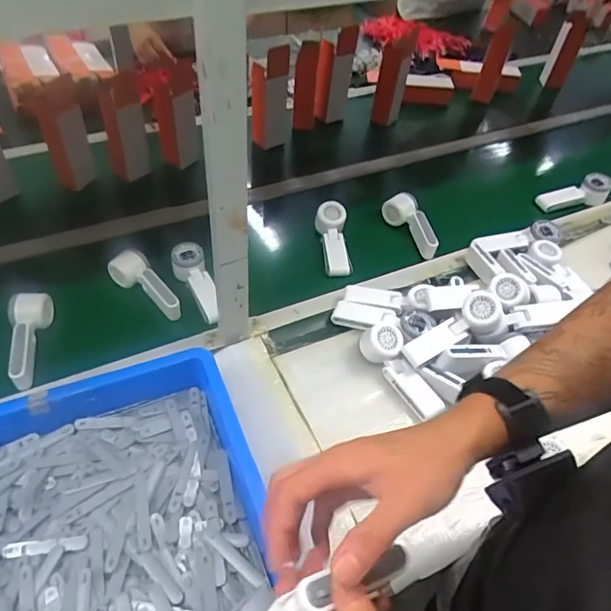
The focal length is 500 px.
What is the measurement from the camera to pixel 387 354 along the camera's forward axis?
77.7 centimetres

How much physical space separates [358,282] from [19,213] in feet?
2.330

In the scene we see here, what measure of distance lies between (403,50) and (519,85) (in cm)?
50.2

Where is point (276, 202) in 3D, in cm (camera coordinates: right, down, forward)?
(-6.7, -23.1, 111.8)

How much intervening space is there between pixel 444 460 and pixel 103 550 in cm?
44.6

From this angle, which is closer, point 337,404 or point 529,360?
point 529,360

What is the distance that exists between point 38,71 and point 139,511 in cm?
109.8

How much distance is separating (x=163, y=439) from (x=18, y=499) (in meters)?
0.185

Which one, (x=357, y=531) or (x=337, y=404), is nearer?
(x=357, y=531)

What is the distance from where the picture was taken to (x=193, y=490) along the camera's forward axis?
62.3cm

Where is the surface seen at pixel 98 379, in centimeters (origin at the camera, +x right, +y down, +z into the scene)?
(-27.3, 9.8, 64.3)

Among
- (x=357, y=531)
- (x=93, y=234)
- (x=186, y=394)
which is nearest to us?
(x=357, y=531)

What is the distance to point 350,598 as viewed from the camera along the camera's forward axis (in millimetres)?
310

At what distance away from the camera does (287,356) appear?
0.807 metres

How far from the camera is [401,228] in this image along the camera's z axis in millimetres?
1059

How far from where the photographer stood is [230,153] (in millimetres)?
556

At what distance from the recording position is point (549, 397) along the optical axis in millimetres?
380

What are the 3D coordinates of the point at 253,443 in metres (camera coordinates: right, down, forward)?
(-0.074, 0.193, 0.697)

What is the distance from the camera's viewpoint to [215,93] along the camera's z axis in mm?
488

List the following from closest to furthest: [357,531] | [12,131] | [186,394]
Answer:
[357,531] < [186,394] < [12,131]

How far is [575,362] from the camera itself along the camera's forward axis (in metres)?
0.390

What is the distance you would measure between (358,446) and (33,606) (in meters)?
0.434

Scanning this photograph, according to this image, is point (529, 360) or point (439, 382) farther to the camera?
point (439, 382)
